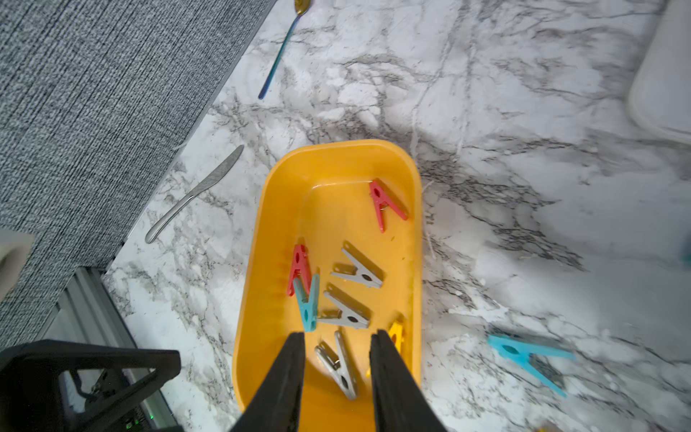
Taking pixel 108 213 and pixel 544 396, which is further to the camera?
pixel 108 213

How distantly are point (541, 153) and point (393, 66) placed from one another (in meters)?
0.198

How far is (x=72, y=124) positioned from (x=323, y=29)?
0.423 meters

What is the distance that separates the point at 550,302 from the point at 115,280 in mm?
599

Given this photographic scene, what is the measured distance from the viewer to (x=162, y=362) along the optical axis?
0.163 meters

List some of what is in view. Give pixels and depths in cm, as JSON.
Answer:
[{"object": "knife", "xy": [195, 192], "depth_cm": 39.6}, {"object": "spoon", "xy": [283, 49], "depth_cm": 41.2}]

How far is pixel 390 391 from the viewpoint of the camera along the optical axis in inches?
2.63

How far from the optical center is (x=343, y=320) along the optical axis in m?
0.248

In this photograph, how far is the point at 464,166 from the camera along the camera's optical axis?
25.6 cm

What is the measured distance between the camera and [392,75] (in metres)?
0.319

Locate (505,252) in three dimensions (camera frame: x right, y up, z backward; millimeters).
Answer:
(156, -37, -223)

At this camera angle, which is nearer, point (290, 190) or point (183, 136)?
point (290, 190)

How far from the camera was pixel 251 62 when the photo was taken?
43.4 cm

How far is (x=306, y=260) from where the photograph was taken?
0.289 metres

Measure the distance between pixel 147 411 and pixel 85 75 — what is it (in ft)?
1.528

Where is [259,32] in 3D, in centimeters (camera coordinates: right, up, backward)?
(-14.3, 30.6, -44.9)

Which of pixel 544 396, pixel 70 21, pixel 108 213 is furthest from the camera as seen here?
pixel 108 213

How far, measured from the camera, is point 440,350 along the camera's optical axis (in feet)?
0.729
